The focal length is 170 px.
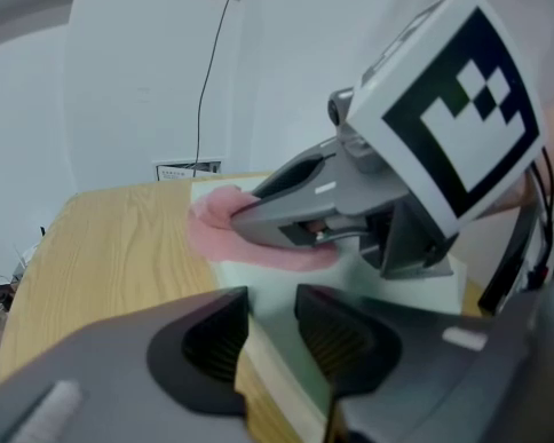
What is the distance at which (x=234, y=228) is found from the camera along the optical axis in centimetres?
14.9

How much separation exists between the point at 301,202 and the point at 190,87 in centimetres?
71.9

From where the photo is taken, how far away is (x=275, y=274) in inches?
5.24

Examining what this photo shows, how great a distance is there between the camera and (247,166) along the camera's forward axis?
0.814 m

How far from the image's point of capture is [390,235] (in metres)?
0.084

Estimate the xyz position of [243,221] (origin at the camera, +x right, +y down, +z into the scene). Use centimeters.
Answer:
(-2.7, 0.0, 13.6)

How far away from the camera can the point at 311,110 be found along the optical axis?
42.6 cm

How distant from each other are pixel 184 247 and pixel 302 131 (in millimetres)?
451

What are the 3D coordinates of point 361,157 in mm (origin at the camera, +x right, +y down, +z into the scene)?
(45, -33, 83)

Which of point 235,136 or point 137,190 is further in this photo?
point 235,136

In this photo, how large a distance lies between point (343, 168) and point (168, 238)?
0.776ft

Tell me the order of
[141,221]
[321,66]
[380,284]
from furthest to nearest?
[321,66], [141,221], [380,284]

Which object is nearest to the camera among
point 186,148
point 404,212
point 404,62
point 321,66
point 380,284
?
point 404,62

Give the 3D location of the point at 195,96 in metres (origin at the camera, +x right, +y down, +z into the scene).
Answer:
(-0.319, -0.482, 0.529)

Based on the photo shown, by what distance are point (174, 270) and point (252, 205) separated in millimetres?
131

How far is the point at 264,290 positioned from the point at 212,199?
3.48 inches

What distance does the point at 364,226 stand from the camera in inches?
4.20

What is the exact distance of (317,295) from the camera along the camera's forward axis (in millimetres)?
83

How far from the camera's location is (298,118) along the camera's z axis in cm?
47.5

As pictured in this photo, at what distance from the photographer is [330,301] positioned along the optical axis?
0.074 m

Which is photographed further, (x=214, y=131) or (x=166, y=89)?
(x=214, y=131)

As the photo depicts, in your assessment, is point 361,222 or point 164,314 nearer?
point 164,314

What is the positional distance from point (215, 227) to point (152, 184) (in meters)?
0.303
